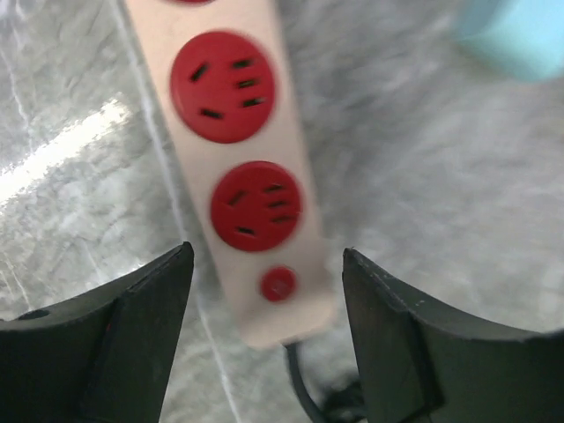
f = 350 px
The arm sets a ruler down so it separates the socket strip at 165,24 from the teal plug. Which side of the ruler is the teal plug on in the image, left or right?
Options: left | right
-> right
From the camera's view, which side of the gripper, left or right, is the same side the teal plug is on?
Options: right | left
-> right
